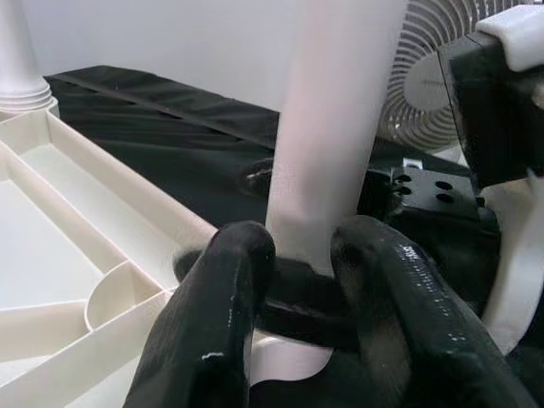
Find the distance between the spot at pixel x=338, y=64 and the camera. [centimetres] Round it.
12 centimetres from the camera.
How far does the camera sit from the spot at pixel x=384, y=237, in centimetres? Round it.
8 centimetres, roughly.
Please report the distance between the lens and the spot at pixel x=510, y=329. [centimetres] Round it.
11 centimetres, roughly.
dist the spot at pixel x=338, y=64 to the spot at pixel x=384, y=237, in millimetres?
About 67 millimetres, straight-line.
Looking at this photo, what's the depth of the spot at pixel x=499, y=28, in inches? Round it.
Estimated at 4 inches.
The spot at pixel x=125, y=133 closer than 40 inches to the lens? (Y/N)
Y
